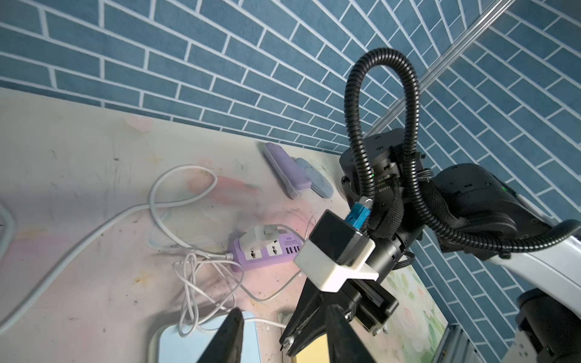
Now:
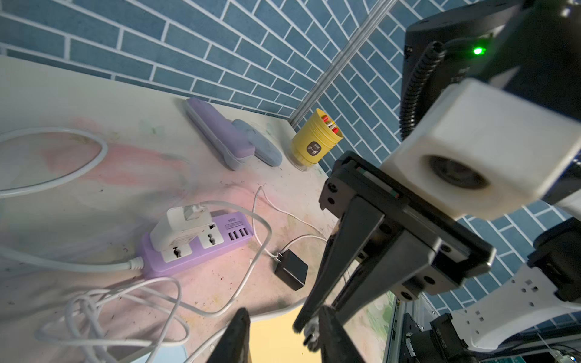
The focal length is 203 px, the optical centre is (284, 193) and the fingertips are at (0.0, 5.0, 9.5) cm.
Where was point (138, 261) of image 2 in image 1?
[230, 255]
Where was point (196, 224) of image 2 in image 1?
[269, 238]
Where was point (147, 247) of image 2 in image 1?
[237, 248]
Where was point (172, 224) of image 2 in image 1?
[256, 235]
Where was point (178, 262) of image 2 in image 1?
[253, 261]
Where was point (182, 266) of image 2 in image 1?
[255, 265]
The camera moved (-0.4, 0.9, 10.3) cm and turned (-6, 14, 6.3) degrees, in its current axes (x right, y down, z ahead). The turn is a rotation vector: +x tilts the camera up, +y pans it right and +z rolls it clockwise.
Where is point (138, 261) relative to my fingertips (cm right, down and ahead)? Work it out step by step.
In image 1: (230, 255)
Lens distortion: small
With the camera's turn undone = (230, 255) rotated by (6, -14, -6.3) degrees = (181, 246)
Shift in x = 181 - 138 = 43 px
Pixels from centre = 181 - 284 = -103 px
Depth = (focal length * move right - pixels from centre * move ahead) / shift = (203 * (-0.4) - (-103) * 10.3) / 43 = (-81.2 - (-1060.9)) / 43 = 979.7 / 43 = 22.8 cm
Right of the camera: about -16.3 cm
Down from the camera: about 7.1 cm
From the fingertips = (right, down, depth) - fingertips = (-16.3, 7.1, 22.8) - (0.0, 5.0, 9.5) = (-16.3, 2.1, 13.3) cm
Between the fingers? no
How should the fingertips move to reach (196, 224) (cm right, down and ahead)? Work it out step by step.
In image 1: (269, 238)
Lens distortion: small
With the camera's turn undone = (269, 238) rotated by (6, -14, -6.3) degrees = (222, 222)
Shift in x = 222 - 196 = 26 px
Pixels from centre = 222 - 284 = -62 px
Depth = (focal length * move right - pixels from centre * move ahead) / shift = (203 * (-0.4) - (-62) * 10.3) / 26 = (-81.2 - (-638.6)) / 26 = 557.4 / 26 = 21.4 cm
Right of the camera: about -9.2 cm
Down from the camera: about 3.0 cm
From the fingertips = (right, down, depth) - fingertips = (-9.2, 3.0, 21.4) - (0.0, 5.0, 9.5) = (-9.2, -2.0, 11.9) cm
Between the fingers? no
